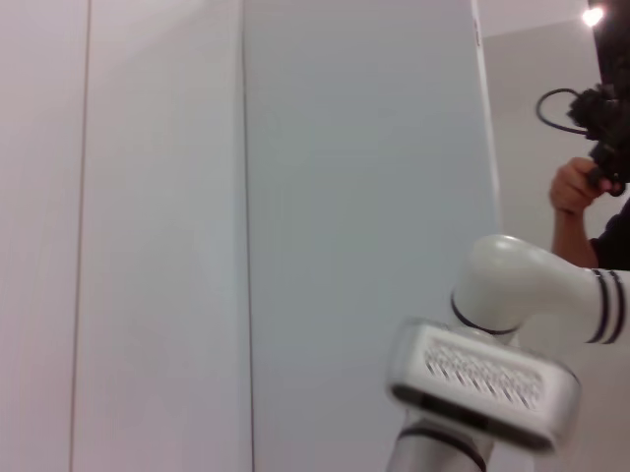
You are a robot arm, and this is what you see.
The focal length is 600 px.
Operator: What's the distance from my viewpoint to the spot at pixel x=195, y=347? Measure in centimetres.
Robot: The depth is 79.2 cm.
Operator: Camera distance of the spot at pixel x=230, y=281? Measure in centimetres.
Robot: Maybe 90.3 cm.
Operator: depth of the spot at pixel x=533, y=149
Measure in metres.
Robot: Somewhere near 1.780 m.
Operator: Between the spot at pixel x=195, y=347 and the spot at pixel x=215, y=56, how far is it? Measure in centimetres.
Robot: They're about 46.4 cm apart.
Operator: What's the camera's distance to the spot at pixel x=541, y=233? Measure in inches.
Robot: That's 68.1 in.
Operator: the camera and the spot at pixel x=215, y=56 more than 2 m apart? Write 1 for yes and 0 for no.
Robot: 0
